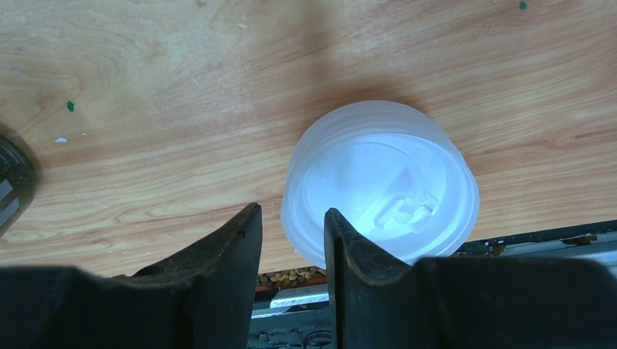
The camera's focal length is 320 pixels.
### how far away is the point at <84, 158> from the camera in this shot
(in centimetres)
Approximately 19.2 cm

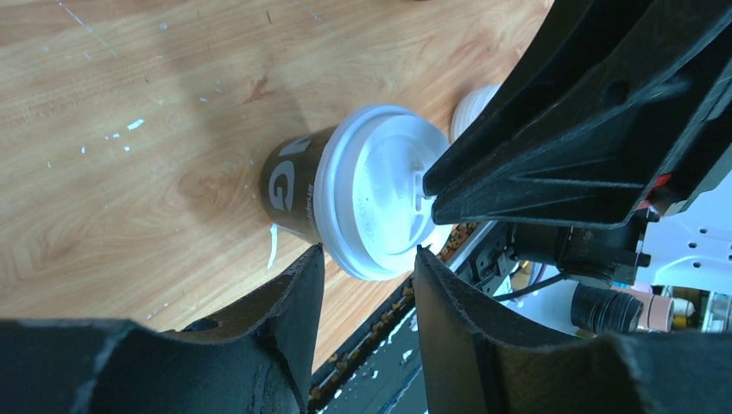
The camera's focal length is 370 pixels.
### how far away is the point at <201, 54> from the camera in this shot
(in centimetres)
Approximately 20.9 cm

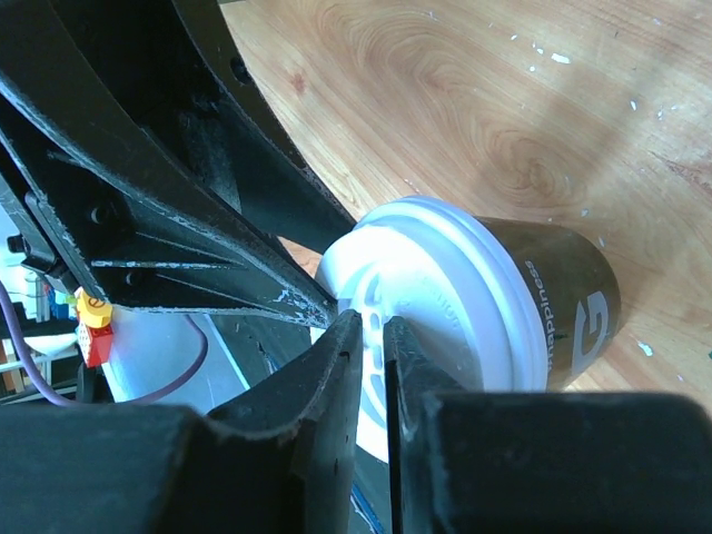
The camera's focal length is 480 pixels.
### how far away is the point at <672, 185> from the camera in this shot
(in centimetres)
Approximately 16.8 cm

